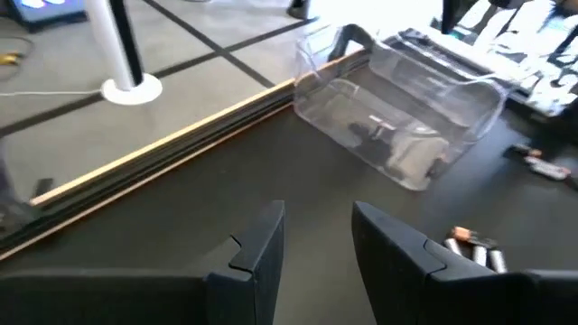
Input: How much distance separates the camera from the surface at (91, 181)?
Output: 30.8 centimetres.
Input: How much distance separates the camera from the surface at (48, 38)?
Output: 194.7 centimetres.
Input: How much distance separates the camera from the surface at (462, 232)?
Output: 34.3 centimetres.
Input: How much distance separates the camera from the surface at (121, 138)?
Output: 147.3 centimetres.
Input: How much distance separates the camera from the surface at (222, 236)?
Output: 30.9 centimetres.
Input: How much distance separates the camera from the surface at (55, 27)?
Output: 204.0 centimetres.
